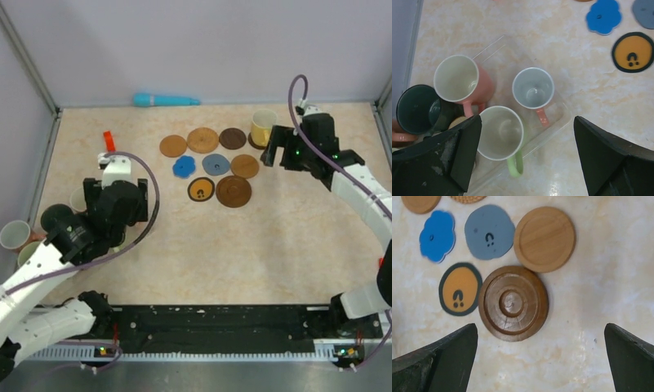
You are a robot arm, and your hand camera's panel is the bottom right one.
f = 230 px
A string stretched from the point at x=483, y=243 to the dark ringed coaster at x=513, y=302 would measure 105 mm.
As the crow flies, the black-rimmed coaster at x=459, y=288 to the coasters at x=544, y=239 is 161 mm.
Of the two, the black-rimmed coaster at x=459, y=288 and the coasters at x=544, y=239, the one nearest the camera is the coasters.
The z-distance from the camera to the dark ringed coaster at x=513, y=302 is 334 mm.
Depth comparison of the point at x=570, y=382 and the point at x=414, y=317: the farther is the point at x=414, y=317.
